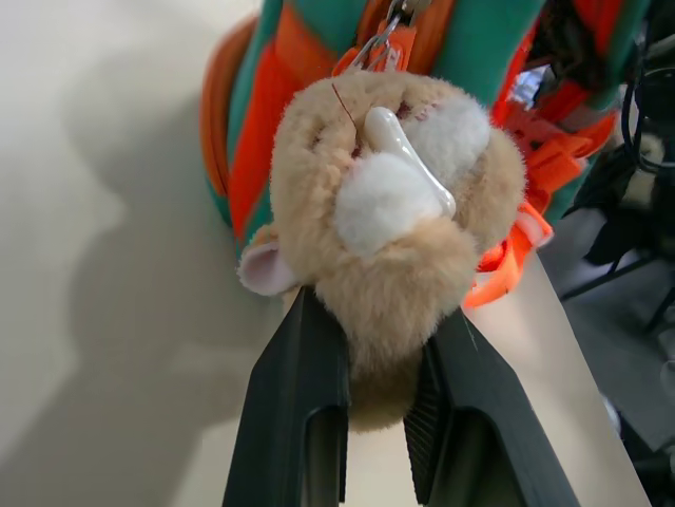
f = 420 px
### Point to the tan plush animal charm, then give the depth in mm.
(392, 201), 69 mm

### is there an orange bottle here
No

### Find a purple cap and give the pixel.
This image doesn't seem to have a purple cap in it.

